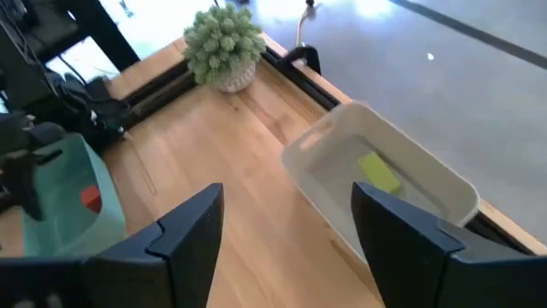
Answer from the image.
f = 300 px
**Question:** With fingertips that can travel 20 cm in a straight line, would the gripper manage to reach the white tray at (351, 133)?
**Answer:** nope

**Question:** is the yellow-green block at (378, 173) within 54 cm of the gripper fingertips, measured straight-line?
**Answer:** yep

